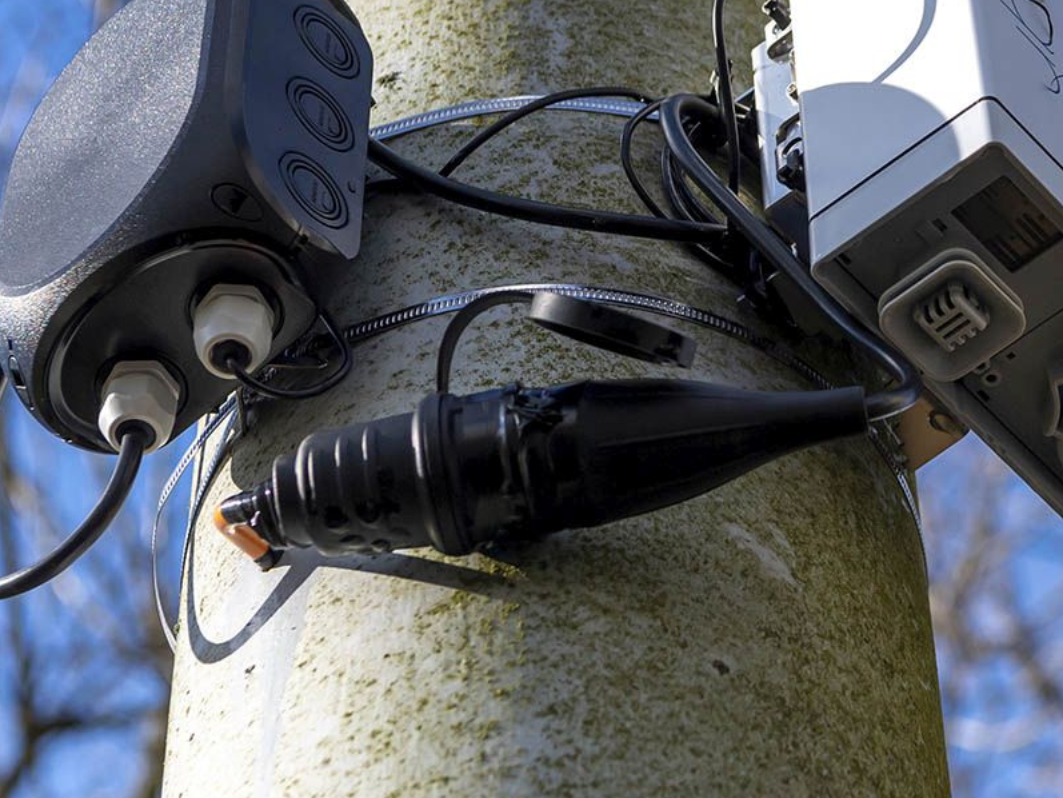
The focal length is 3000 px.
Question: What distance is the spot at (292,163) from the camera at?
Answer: 32.9 inches

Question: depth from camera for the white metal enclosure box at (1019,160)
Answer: 32.4 inches

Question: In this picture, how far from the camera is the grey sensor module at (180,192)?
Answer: 32.1 inches

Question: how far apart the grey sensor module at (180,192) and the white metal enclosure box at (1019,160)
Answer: 9.0 inches

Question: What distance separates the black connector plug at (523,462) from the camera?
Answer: 30.3 inches

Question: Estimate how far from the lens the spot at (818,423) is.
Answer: 31.3 inches

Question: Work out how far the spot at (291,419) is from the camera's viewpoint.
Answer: 33.3 inches

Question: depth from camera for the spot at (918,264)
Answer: 33.4 inches

